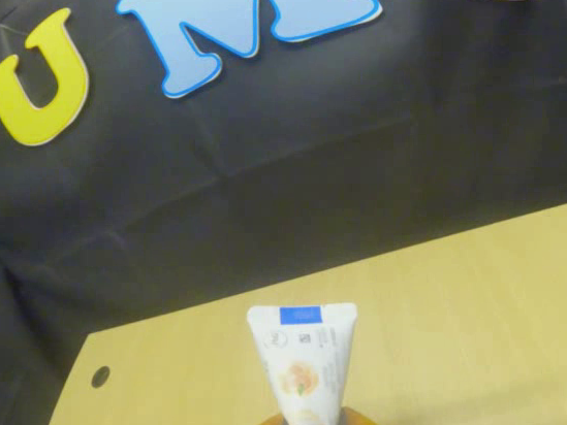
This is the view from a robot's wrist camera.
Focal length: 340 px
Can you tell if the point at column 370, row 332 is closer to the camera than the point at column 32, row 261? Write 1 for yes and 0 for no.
1
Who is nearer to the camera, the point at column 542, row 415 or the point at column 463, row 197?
point at column 542, row 415
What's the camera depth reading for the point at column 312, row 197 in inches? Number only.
20.6
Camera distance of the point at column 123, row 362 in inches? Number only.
19.3
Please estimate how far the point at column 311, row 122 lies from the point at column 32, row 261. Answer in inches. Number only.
29.3
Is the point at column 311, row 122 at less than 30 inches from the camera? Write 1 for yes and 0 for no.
1
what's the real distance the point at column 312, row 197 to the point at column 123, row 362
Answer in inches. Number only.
18.4
